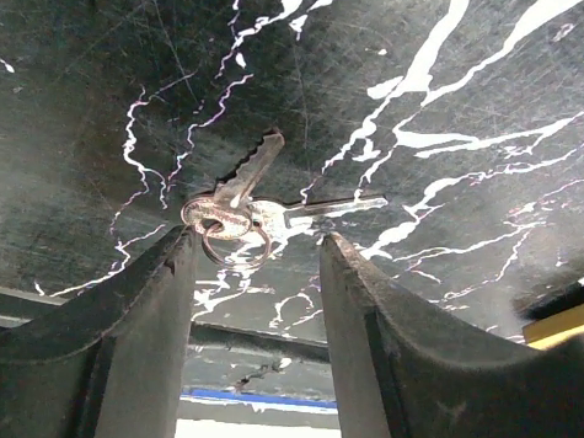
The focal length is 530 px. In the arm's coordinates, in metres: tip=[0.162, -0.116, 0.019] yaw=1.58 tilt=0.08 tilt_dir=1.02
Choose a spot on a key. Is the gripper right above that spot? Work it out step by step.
Key: pixel (282, 219)
Spot straight below the gripper: (253, 218)
Error right in the image ~ 0.008 m
Error up in the image ~ -0.001 m
Image right, in the arm's axes = (cos(yaw), sin(yaw)) = (cos(1.58), sin(1.58)) = (-0.009, 1.000)
Image up, in the arm's axes = (-sin(yaw), cos(yaw)) = (-1.000, -0.009)
Move = error right * image right + error up * image up = 0.008 * (-0.009, 1.000) + (-0.001) * (-1.000, -0.009) = (0.001, 0.008) m
Goal = tip + move = (0.162, -0.116) + (0.001, 0.008) = (0.163, -0.108) m
Length of the move = sqrt(0.001**2 + 0.008**2) = 0.008 m
Lined up (within 0.02 m)? 0.008 < 0.02, so yes
